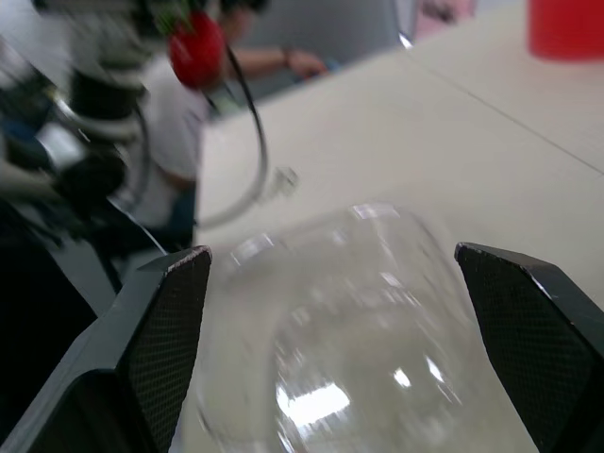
Q: What's the depth to the bowl near (359,312) (meters)? Number only.
A: 0.289
Q: What's the camera's distance to the spot at pixel (171,163) (meters)? Number only.
A: 0.882
Q: What's the length of the vector from the bowl near (359,312) to the spot at pixel (171,163) (meters)? Number only.
A: 0.727
Q: distance from camera to the spot at pixel (60,112) (meters)? Number only.
A: 0.318
